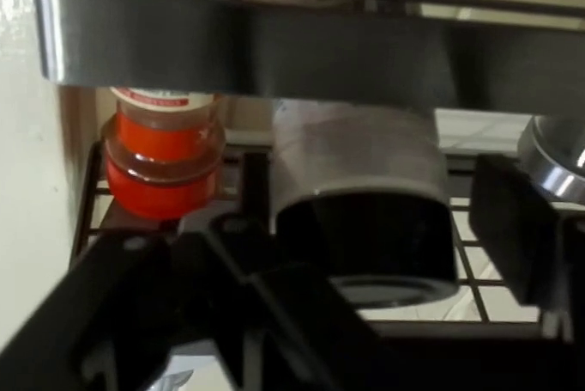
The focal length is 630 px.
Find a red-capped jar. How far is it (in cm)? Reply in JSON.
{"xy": [162, 153], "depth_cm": 21.2}
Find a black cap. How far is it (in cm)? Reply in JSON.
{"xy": [367, 242], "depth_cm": 13.7}
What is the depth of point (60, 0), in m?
0.122
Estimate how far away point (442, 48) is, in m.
0.138
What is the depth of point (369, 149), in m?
0.144
